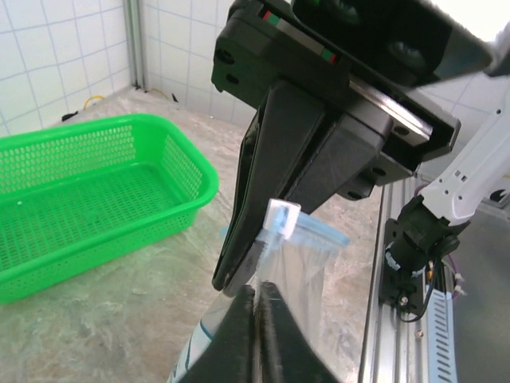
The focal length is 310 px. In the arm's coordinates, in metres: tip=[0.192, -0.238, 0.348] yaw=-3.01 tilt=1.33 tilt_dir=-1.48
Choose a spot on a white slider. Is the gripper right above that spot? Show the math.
White slider: at (281, 218)
Where the gripper would land: (258, 300)
Error right in the picture ≈ 0.007 m
Error up in the picture ≈ 0.026 m
Picture right, in the arm's axes = (cos(yaw), sin(yaw)) = (cos(-3.01), sin(-3.01)) = (-0.991, -0.131)
Picture up, in the arm's axes = (-sin(yaw), cos(yaw)) = (0.131, -0.991)
Move = error right · picture right + error up · picture up = 0.007 · (-0.991, -0.131) + 0.026 · (0.131, -0.991) = (-0.004, -0.027) m
New position = tip + move = (0.192, -0.238) + (-0.004, -0.027) = (0.188, -0.265) m
Distance to move = √((-0.004)² + (-0.027)²) = 0.027 m
Lined up (within 0.02 m)? 0.027 ≥ 0.02, so no
